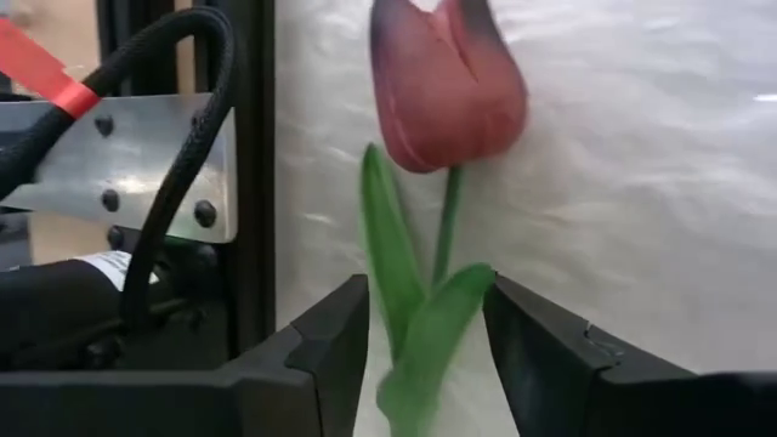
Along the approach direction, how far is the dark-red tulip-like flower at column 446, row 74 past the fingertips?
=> ~0.8 centimetres.
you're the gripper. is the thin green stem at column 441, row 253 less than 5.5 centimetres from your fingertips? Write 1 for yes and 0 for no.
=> 1
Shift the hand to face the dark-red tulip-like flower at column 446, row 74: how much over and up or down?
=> 0.3 centimetres right, then 5.7 centimetres up.
